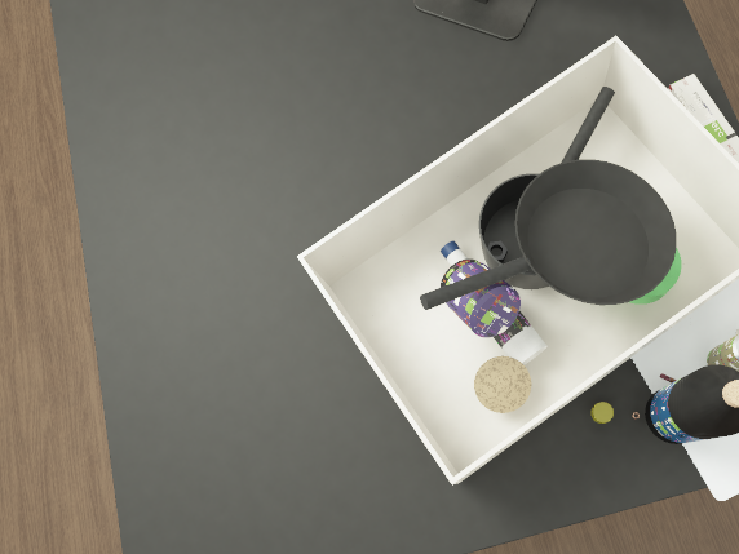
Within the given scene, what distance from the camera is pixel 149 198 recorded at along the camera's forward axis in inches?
51.97

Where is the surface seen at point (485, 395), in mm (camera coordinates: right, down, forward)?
(180, 184, 1060)

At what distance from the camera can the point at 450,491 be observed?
107.9 cm

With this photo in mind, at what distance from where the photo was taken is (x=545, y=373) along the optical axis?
1095 mm

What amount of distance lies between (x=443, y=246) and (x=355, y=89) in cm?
35.6

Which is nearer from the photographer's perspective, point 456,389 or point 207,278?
point 456,389

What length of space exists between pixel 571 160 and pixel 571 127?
0.190 meters

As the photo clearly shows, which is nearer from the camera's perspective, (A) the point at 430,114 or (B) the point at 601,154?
(B) the point at 601,154

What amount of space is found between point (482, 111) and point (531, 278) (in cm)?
35.7

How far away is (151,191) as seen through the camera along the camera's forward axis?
132.3cm

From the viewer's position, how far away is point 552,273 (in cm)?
101.2

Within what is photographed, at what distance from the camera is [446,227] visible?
1.193m

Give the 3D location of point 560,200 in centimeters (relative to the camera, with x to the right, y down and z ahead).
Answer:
(29.7, -11.9, 106.0)

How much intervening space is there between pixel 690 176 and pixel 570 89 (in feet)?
0.792

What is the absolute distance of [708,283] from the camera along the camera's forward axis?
1.086m

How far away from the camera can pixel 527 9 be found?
4.190 ft
